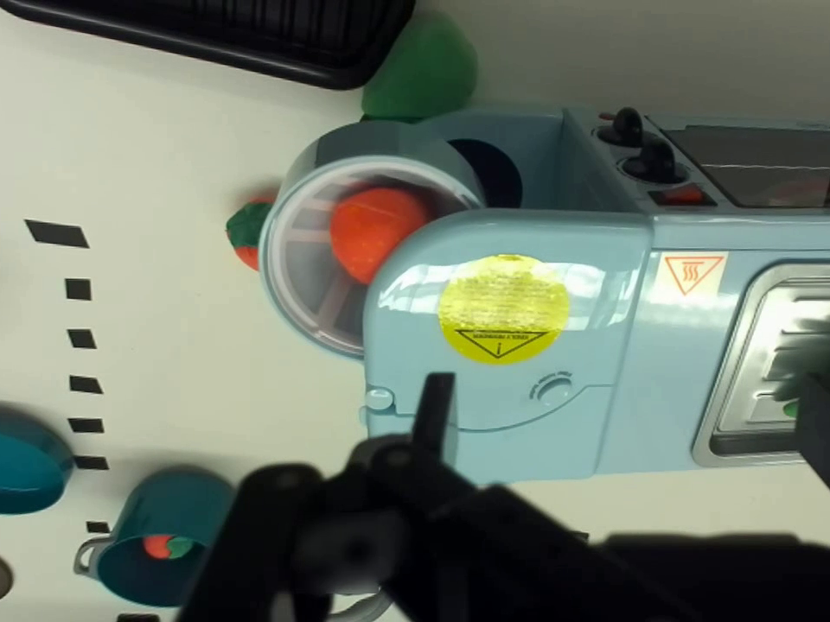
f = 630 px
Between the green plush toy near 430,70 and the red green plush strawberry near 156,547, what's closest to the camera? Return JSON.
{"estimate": "green plush toy"}
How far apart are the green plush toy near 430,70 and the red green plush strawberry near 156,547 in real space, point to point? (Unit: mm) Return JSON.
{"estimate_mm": 538}
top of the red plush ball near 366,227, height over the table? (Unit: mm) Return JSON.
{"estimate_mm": 191}
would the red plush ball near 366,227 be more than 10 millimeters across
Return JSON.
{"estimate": true}
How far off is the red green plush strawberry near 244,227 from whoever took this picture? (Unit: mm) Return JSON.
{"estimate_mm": 455}
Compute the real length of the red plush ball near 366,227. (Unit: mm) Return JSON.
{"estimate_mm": 48}
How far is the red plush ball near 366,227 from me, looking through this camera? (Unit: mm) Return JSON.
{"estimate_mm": 299}
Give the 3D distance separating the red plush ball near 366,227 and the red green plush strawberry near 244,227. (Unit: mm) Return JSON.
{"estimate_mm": 198}
